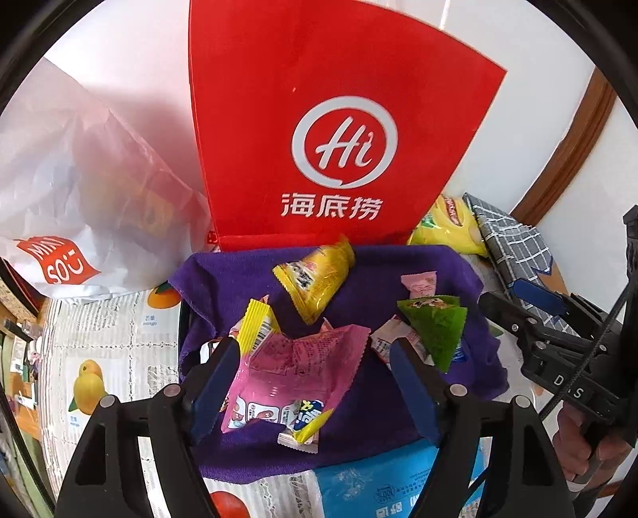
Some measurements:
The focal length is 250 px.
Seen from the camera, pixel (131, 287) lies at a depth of 8.1 in.
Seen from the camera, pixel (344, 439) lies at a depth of 7.3 in.
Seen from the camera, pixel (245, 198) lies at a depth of 7.8 in.
